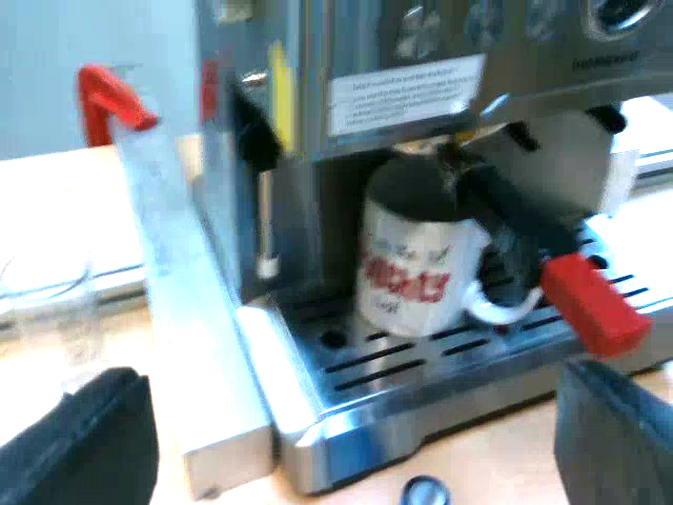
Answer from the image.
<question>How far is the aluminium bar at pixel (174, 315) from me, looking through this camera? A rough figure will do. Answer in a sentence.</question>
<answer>It's roughly 44 cm from the lens.</answer>
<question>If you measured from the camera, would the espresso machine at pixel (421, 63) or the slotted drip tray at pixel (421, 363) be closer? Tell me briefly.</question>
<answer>Looks like the espresso machine.</answer>
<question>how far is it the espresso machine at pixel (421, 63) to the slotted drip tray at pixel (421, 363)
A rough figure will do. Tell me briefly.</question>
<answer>Close to 21 cm.</answer>
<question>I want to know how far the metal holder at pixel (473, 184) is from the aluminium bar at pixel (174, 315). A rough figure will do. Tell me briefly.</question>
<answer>23 cm or so.</answer>
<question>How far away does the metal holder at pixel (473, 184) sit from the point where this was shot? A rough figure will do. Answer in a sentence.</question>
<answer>The metal holder at pixel (473, 184) sits about 31 cm away.</answer>
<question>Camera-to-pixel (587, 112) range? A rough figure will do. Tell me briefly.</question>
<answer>Approximately 41 cm.</answer>
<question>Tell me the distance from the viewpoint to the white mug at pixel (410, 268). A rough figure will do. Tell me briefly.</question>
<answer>Looks like 39 cm.</answer>
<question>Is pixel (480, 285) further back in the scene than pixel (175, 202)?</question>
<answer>Nope</answer>
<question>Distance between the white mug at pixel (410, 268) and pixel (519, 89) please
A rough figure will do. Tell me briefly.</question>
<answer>14 cm</answer>
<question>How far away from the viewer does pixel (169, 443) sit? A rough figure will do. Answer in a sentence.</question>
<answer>Pixel (169, 443) sits about 42 cm away.</answer>
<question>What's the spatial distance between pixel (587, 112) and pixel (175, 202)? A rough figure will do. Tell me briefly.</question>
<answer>33 cm</answer>
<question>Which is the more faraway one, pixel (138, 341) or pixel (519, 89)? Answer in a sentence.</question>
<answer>I think pixel (138, 341).</answer>
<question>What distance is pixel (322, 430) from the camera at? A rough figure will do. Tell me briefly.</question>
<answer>About 37 cm.</answer>
